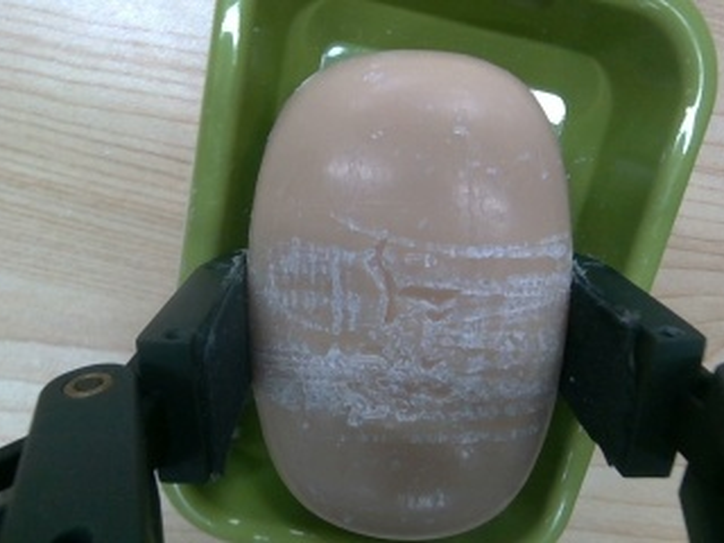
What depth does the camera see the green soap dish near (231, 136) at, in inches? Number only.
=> 3.5
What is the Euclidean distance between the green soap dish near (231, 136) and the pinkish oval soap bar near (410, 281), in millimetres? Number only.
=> 46
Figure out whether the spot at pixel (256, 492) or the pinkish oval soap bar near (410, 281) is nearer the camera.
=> pinkish oval soap bar near (410, 281)
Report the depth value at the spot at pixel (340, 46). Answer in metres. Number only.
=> 0.096
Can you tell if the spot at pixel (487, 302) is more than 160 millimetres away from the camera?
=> No
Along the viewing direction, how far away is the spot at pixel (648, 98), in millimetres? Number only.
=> 93
